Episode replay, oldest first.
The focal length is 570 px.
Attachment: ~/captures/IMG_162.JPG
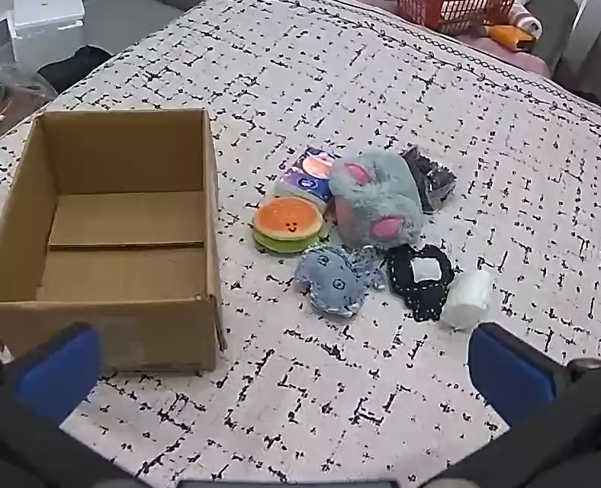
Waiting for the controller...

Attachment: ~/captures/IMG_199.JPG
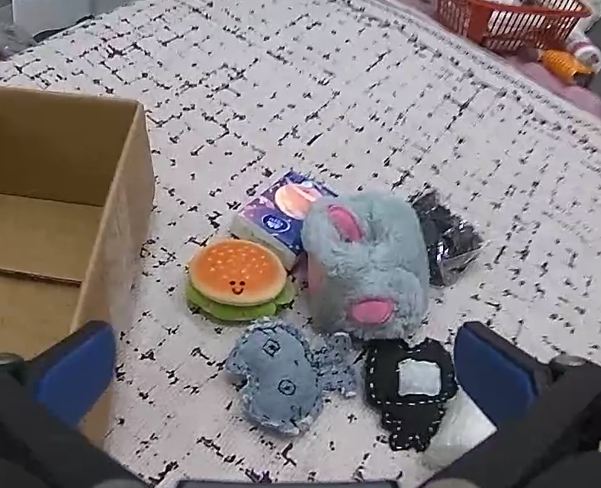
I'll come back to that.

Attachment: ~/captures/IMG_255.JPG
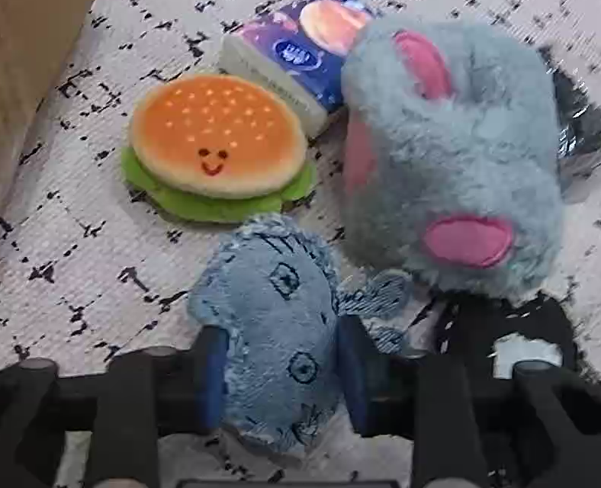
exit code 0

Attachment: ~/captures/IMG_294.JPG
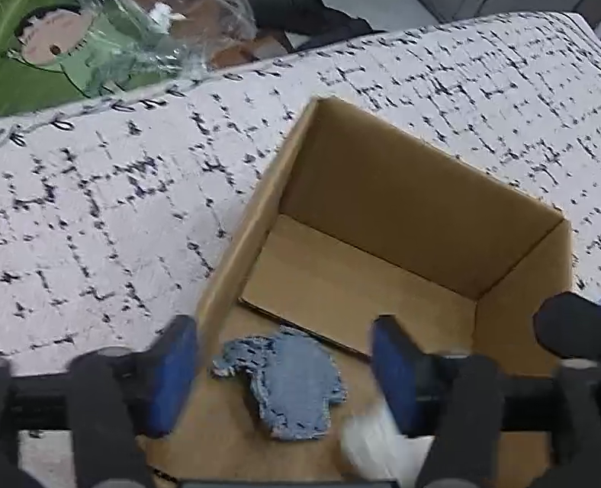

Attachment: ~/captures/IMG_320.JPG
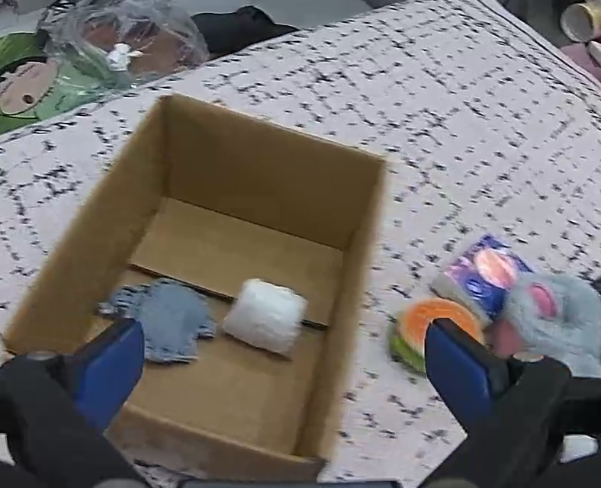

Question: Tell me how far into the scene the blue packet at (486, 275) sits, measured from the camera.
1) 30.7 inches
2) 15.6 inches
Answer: 2

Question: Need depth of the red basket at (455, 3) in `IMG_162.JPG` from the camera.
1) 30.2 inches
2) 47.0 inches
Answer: 1

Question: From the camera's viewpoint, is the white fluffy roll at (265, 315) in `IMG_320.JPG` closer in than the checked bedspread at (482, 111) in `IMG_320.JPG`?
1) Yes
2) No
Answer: 1

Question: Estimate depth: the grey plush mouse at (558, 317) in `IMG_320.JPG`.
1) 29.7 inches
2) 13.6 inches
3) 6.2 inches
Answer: 2

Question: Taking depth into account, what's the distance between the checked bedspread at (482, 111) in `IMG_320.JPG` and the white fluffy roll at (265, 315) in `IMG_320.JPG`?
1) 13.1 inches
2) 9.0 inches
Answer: 1

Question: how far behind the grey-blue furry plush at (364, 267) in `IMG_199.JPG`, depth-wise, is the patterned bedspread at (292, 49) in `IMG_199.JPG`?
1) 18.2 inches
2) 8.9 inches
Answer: 2

